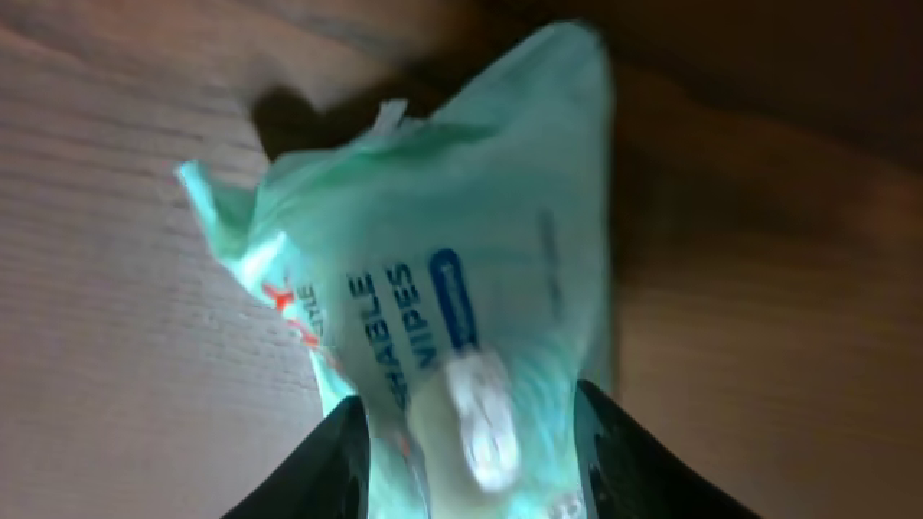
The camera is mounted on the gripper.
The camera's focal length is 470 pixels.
The alignment correction needed for the mint-green wipes packet at [434, 274] in the gripper frame is 0 cm to the left and 3 cm up.
Seen from the camera, the mint-green wipes packet at [434, 274] lies at a depth of 9 cm.
